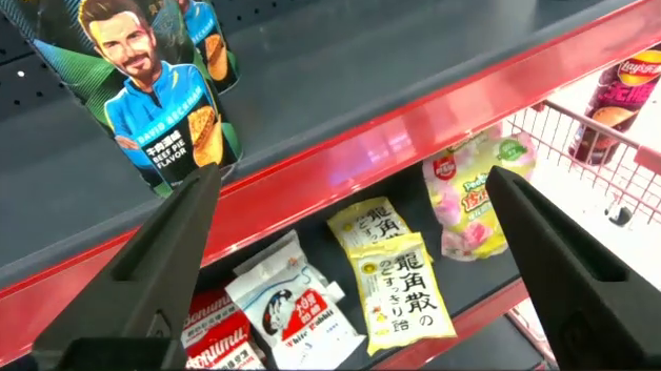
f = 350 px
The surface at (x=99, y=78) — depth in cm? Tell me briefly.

The surface at (x=99, y=78) sits 16.1 cm from the camera.

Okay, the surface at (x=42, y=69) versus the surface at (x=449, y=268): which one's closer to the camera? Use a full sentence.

Between the surface at (x=42, y=69) and the surface at (x=449, y=268), the lens is nearest to the surface at (x=42, y=69).

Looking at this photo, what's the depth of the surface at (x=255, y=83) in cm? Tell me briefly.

The depth of the surface at (x=255, y=83) is 31.1 cm.

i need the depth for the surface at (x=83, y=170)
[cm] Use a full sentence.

Along the camera's viewing axis, the surface at (x=83, y=170) is 26.6 cm out.

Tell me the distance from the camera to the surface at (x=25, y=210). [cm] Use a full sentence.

The range from the camera to the surface at (x=25, y=210) is 24.2 cm.

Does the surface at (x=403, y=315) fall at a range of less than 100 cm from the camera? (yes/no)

yes

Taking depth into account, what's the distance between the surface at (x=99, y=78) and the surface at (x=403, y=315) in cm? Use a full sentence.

Going straight from the surface at (x=99, y=78) to the surface at (x=403, y=315) covers 49.4 cm.

